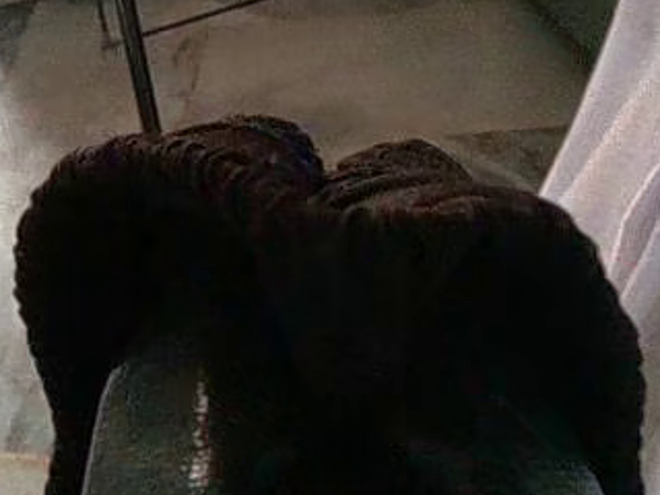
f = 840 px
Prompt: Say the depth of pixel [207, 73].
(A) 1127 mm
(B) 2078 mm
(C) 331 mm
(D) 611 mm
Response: A

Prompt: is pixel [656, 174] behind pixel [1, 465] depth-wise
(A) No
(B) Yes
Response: A

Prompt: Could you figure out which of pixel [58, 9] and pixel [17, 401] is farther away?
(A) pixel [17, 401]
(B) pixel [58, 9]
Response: B

